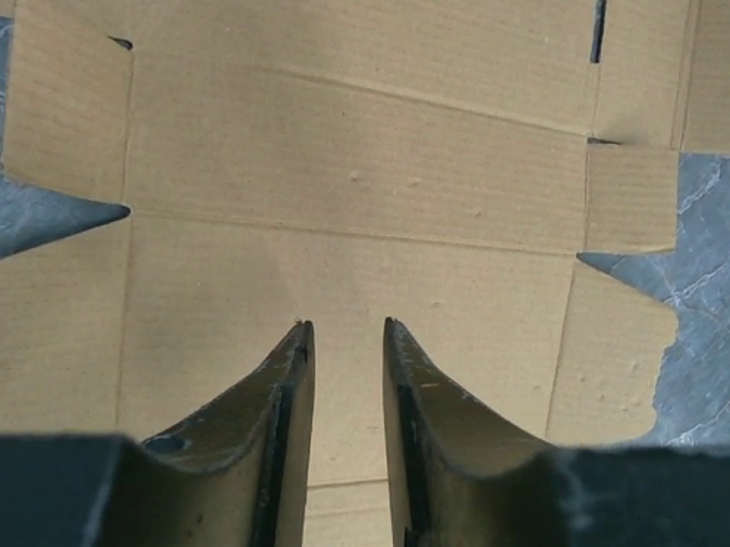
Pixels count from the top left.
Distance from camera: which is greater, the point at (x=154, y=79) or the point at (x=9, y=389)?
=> point at (x=154, y=79)
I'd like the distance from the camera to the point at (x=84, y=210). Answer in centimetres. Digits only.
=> 16.6
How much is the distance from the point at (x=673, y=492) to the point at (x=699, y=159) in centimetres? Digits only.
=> 28.5
